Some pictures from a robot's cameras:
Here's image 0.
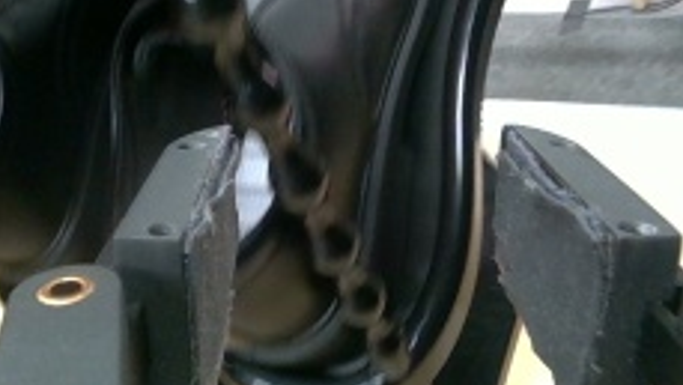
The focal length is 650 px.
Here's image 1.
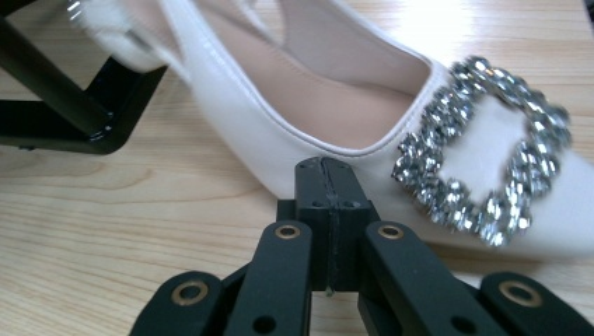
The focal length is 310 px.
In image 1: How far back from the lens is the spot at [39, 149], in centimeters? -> It's 19.1cm away.
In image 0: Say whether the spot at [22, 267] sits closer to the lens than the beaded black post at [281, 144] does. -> no
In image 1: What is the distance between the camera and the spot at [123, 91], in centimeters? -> Roughly 18.4cm from the viewpoint.
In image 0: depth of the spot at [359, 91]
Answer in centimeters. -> About 23.2cm.
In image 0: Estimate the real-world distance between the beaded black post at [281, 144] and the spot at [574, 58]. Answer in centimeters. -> ~146.6cm
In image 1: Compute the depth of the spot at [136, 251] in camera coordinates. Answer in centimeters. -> It's roughly 14.2cm from the lens.
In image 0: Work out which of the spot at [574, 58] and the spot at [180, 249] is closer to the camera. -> The spot at [180, 249] is closer to the camera.
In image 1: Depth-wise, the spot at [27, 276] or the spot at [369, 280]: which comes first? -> That's the spot at [369, 280].
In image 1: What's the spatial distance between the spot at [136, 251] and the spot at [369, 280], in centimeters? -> Around 11.6cm.
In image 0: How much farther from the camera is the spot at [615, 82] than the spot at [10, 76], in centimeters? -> Just about 111.9cm.
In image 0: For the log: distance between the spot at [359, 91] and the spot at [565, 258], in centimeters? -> I get 15.8cm.
